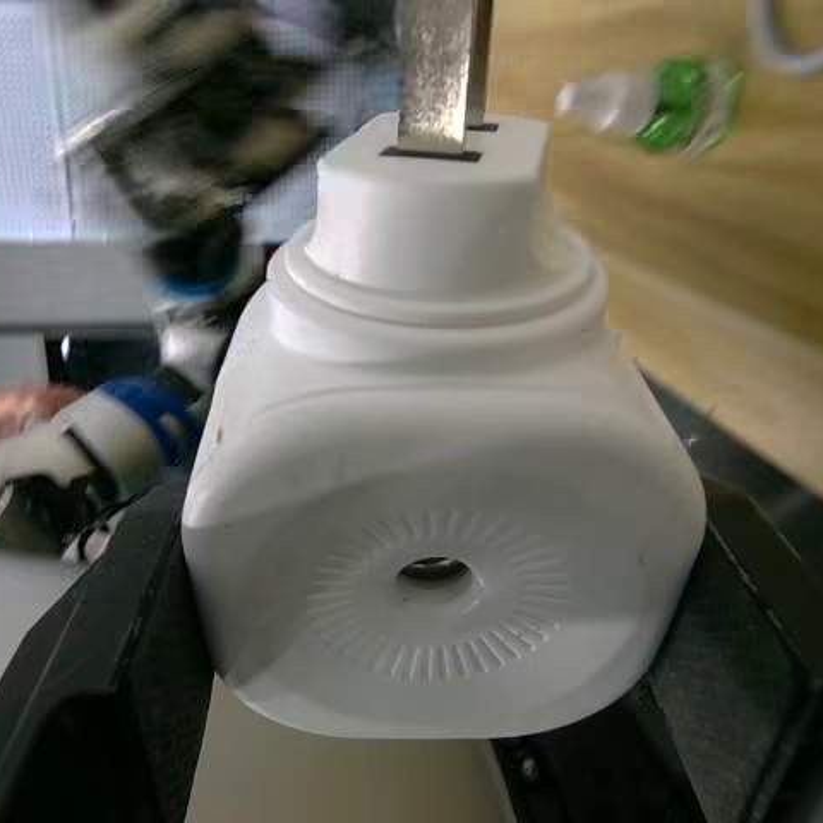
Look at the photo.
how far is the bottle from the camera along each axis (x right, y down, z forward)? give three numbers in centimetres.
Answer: (15.0, -14.5, 31.7)
